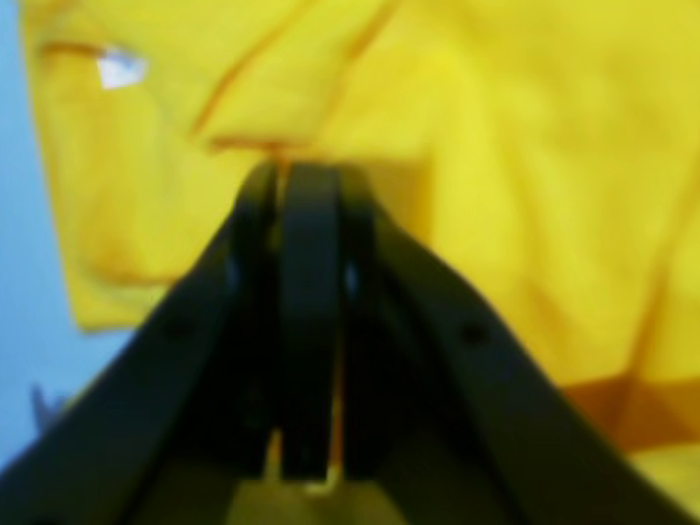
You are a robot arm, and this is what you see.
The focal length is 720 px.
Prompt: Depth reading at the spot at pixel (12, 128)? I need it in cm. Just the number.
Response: 20.9

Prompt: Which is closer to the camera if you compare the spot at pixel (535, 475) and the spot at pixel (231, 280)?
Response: spot at pixel (535, 475)

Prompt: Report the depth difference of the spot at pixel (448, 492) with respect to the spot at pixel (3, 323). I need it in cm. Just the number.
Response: -14.6

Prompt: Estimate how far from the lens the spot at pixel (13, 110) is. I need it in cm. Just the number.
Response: 20.8

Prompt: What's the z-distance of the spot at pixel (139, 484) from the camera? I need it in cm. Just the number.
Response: 6.2

